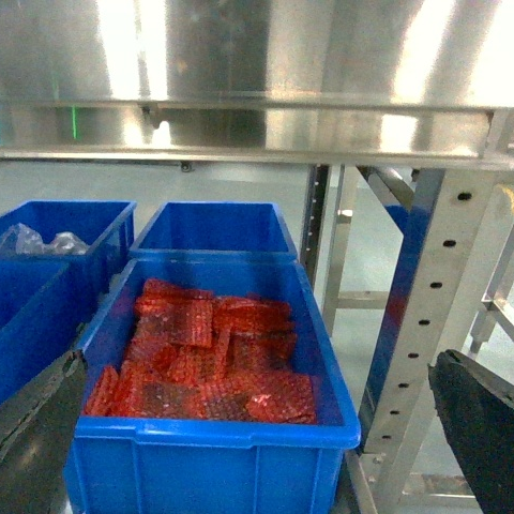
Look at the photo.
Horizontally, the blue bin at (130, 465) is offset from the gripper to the left.
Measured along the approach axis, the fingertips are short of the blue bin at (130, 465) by 0.222 meters.
